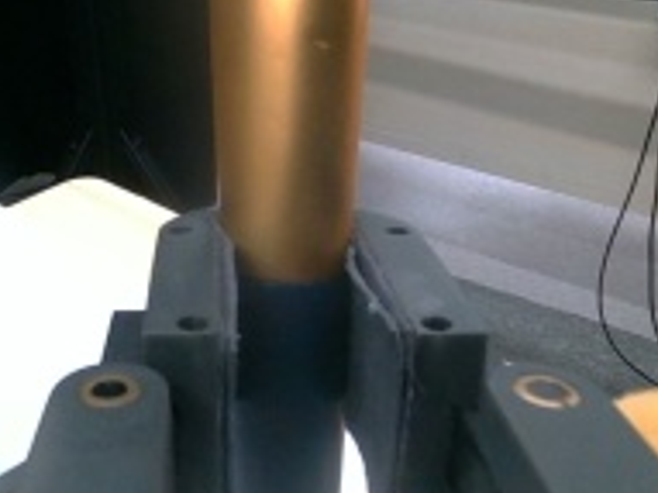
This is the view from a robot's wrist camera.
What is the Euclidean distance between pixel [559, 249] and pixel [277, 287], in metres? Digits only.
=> 1.59
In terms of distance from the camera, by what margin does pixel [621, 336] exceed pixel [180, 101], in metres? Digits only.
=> 0.24
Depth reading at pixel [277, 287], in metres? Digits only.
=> 0.09
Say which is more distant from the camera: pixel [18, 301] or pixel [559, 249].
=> pixel [559, 249]
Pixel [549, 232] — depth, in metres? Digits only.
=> 1.62
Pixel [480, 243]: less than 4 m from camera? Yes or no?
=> yes
